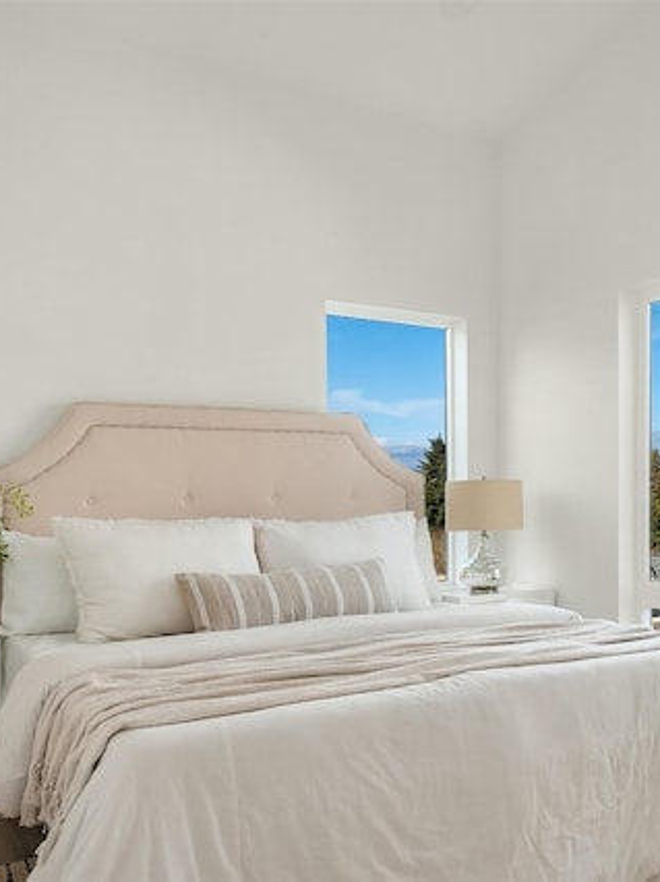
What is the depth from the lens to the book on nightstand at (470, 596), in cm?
432.0
